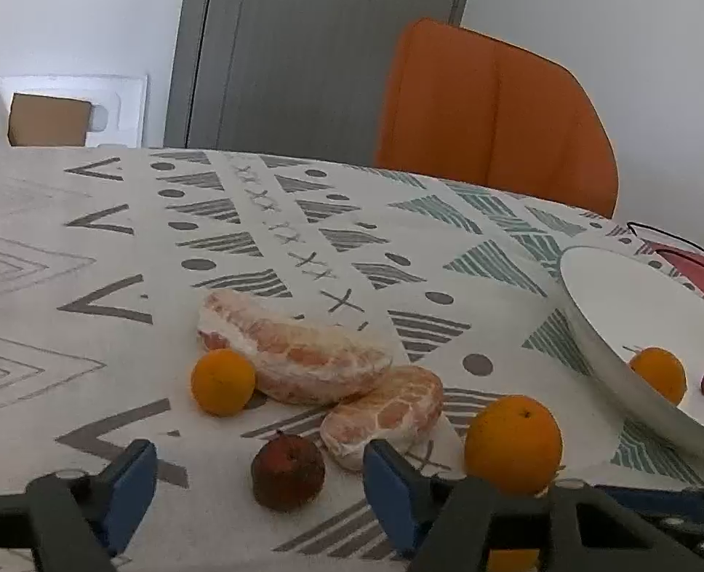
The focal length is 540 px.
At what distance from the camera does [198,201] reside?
0.339 meters

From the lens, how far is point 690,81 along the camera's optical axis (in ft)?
2.961

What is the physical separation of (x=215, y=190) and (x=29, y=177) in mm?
133

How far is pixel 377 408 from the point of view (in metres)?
0.201

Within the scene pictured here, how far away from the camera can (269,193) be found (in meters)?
0.379

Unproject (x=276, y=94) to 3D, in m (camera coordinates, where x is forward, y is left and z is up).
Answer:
(1.561, 0.213, 0.583)

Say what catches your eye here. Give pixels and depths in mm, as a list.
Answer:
- small orange (222, 380): 190 mm
- big orange (512, 444): 189 mm
- orange chair (494, 121): 807 mm
- dark red fruit (288, 471): 164 mm

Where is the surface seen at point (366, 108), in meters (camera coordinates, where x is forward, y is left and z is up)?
(1.686, -0.058, 0.570)

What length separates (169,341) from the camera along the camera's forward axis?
218mm

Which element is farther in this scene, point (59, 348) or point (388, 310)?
point (388, 310)

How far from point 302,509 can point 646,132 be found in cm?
116.2

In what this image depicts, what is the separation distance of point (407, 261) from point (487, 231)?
11.6 cm

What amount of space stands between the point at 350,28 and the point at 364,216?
1362 mm

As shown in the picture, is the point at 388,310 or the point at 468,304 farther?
the point at 468,304

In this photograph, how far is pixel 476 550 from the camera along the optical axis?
0.243 feet

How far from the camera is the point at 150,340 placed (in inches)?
8.45

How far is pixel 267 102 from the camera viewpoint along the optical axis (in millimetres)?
1564

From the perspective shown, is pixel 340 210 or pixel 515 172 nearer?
pixel 340 210
